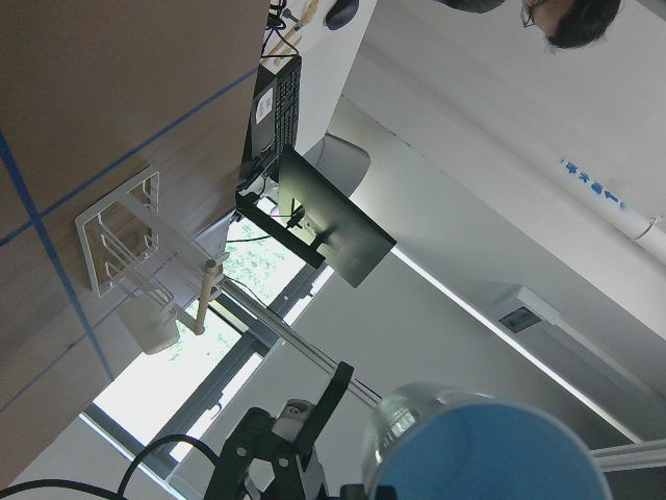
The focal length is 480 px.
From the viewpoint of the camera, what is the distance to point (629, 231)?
7.634ft

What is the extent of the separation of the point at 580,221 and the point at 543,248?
0.289 m

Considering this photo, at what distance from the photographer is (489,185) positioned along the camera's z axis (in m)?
2.365

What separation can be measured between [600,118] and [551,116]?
0.243 m

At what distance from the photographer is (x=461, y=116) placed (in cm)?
247.3

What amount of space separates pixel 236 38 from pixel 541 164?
2.073 metres

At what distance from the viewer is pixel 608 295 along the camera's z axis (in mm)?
2270

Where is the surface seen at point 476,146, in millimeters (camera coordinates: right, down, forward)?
(723, -539, 2453)

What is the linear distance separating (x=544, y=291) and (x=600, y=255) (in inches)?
12.33

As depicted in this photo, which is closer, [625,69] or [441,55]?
[625,69]

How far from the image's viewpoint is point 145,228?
31.48 inches

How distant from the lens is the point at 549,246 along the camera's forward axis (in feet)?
7.549

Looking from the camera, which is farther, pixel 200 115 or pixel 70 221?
pixel 200 115

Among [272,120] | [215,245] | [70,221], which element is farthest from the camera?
[215,245]

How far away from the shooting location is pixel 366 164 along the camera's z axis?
2348 mm

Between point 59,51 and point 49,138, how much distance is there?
96 millimetres

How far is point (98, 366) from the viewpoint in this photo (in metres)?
1.051

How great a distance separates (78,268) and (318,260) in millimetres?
640

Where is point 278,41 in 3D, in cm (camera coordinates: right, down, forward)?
(-11.4, -43.7, 100.1)

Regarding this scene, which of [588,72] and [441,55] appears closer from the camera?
[588,72]

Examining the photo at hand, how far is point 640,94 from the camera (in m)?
2.252

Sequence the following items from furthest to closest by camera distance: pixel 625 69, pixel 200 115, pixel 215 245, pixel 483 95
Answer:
pixel 483 95 > pixel 625 69 > pixel 215 245 > pixel 200 115

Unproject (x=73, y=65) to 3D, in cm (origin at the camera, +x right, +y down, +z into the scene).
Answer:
(-24.2, -17.5, 44.9)
